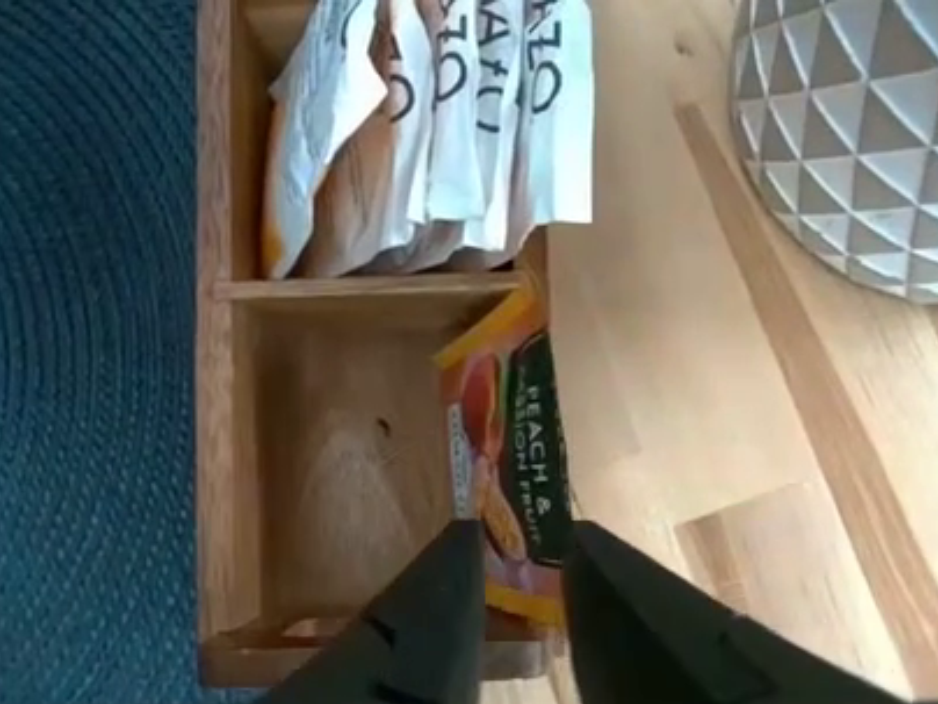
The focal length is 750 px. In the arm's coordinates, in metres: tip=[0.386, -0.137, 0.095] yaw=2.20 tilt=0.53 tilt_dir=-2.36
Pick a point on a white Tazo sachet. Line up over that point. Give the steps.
White Tazo sachet: pixel (347, 89)
Where the gripper would land: (531, 546)
Error right in the picture: about -0.034 m
Error up in the picture: about 0.086 m
Picture right, in the arm's axes = (cos(yaw), sin(yaw)) = (cos(2.20), sin(2.20)) = (-0.589, 0.808)
Picture up, in the arm's axes = (-sin(yaw), cos(yaw)) = (-0.808, -0.589)
Move = error right * picture right + error up * picture up = -0.034 * (-0.589, 0.808) + 0.086 * (-0.808, -0.589) = (-0.049, -0.078) m
Goal = tip + move = (0.386, -0.137) + (-0.049, -0.078) = (0.337, -0.215) m
Length of the move = sqrt((-0.049)^2 + (-0.078)^2) = 0.092 m
Already lined up (within 0.02 m)? 0.092 >= 0.02, so no
